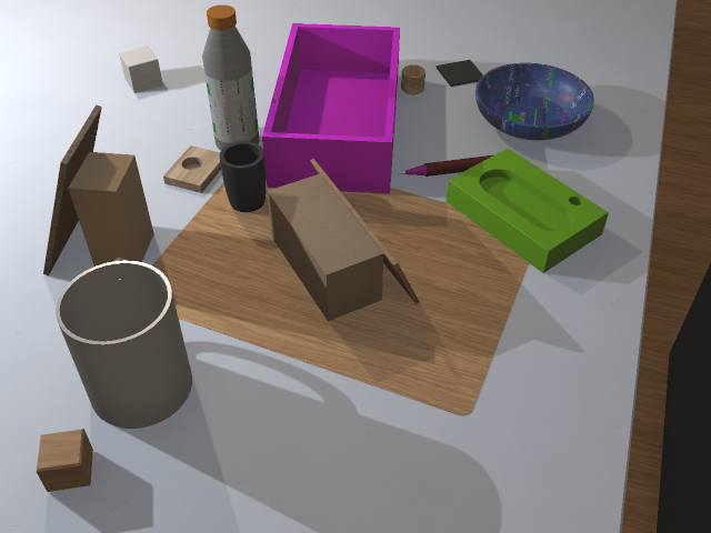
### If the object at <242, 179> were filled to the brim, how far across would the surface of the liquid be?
approx. 4 cm

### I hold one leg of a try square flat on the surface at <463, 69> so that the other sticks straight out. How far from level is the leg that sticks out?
approx. 90°

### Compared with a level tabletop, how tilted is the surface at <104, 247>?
approx. 90°

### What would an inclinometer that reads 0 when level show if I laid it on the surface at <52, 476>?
approx. 90°

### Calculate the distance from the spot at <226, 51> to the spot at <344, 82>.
approx. 22 cm

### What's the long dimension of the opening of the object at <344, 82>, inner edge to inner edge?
approx. 23 cm

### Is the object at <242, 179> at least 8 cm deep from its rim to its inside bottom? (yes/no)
no

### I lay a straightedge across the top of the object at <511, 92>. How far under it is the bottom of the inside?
approx. 3 cm

